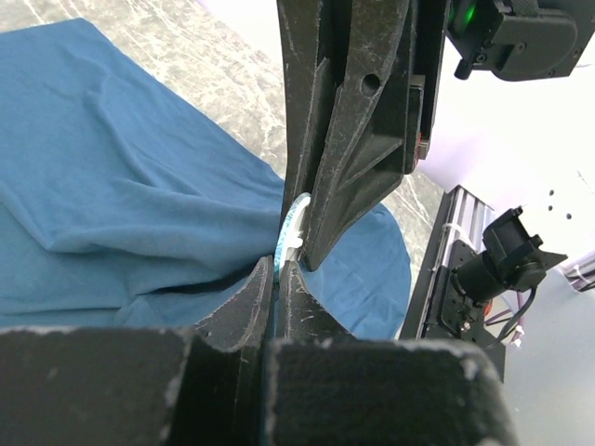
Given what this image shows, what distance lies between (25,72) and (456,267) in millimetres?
641

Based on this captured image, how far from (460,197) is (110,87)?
0.655 m

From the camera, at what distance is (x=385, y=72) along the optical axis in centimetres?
13.6

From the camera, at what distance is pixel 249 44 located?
0.748m

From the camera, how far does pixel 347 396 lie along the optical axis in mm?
30

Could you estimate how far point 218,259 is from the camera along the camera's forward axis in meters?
0.383

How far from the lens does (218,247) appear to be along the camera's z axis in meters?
0.391

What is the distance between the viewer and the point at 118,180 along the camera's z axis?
0.398m

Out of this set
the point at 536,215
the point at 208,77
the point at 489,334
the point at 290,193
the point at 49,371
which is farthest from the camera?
the point at 208,77

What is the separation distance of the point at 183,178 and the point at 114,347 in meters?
0.433

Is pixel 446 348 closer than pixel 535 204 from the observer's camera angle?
Yes

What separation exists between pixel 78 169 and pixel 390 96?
0.356m

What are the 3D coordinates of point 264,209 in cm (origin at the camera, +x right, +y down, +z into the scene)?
(-4.0, -2.0, 45.9)

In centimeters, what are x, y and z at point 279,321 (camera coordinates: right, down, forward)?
(-0.4, 2.3, 8.7)

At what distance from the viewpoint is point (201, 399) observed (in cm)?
4.3

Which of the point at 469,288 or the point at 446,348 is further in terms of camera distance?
the point at 469,288

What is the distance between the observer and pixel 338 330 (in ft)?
0.264

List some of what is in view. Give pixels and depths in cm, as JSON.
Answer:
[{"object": "dark teal-blue T-shirt", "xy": [112, 187], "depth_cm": 39.1}]
